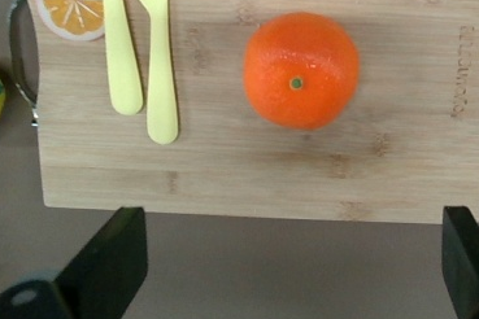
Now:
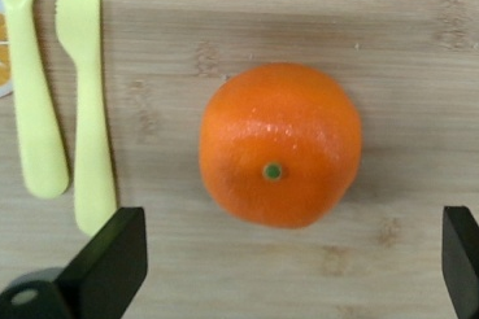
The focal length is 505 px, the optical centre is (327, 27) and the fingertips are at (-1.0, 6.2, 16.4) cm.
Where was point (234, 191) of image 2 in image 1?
[269, 97]
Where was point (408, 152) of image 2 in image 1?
[395, 82]
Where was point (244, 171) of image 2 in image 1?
[276, 83]
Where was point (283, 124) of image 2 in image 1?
[304, 52]
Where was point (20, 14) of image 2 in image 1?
out of view
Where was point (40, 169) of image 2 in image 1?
[123, 93]
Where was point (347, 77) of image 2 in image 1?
[349, 24]
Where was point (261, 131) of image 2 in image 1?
[288, 56]
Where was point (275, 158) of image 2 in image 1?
[298, 74]
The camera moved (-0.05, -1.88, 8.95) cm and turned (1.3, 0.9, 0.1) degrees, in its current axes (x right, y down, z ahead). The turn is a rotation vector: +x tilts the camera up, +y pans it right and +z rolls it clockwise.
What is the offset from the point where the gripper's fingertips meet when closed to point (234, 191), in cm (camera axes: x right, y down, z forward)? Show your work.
Same point in image 1: (269, 97)
Lens distortion: small
Corrected for the turn = (269, 97) rotated by (-1.3, -0.9, -0.1) degrees = (261, 109)
Parallax in y = 109 - 191 = -82 px
Pixels from centre = 109 - 27 = 82 px
Depth = (focal length × move down - pixels from centre × move ahead) / parallax = (505 × (-1.88) - 82 × 8.95) / (-82) = (-949.4 - 733.9) / (-82) = -1683.3 / (-82) = 20.5 cm
Right of the camera = (x - centre x) × depth / focal length = (234 - 327) × 20.5 / 505 = -3.8 cm
Down from the camera = (y - centre y) × depth / focal length = (191 - 27) × 20.5 / 505 = 6.7 cm
From the fingertips = (right, down, depth) - fingertips = (-3.8, 6.7, 20.5) - (-1.0, 6.2, 16.4) = (-2.8, 0.5, 4.1) cm
Would closing now pinch that exact spot? no
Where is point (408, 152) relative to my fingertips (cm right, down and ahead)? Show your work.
Same point in image 1: (395, 82)
Lens distortion: small
Corrected for the turn = (395, 82) rotated by (-1.3, -0.9, -0.1) degrees = (387, 93)
Parallax in y = 93 - 152 = -59 px
Pixels from centre = 93 - 27 = 66 px
Depth = (focal length × move down - pixels from centre × move ahead) / parallax = (505 × (-1.88) - 66 × 8.95) / (-59) = (-949.4 - 590.7) / (-59) = -1540.1 / (-59) = 26.1 cm
Right of the camera = (x - centre x) × depth / focal length = (408 - 327) × 26.1 / 505 = 4.2 cm
Down from the camera = (y - centre y) × depth / focal length = (152 - 27) × 26.1 / 505 = 6.5 cm
From the fingertips = (right, down, depth) - fingertips = (4.2, 6.5, 26.1) - (-1.0, 6.2, 16.4) = (5.2, 0.3, 9.7) cm
Would closing now pinch that exact spot? no
